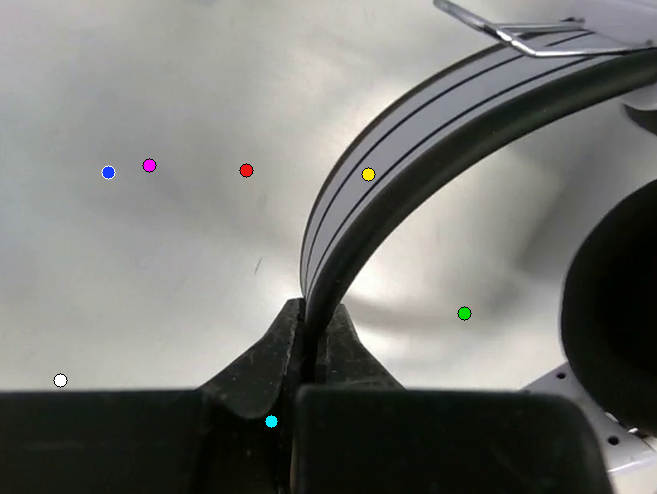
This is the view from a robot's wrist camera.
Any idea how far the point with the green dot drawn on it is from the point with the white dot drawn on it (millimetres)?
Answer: Approximately 200 millimetres.
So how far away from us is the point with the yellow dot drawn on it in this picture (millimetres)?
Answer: Approximately 112 millimetres.
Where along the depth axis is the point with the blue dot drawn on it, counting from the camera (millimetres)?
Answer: Approximately 200 millimetres.
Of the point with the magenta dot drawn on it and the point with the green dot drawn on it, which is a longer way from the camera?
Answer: The point with the green dot drawn on it.
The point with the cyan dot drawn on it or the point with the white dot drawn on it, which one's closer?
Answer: The point with the cyan dot drawn on it.
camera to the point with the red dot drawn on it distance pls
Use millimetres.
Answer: Approximately 206 millimetres.
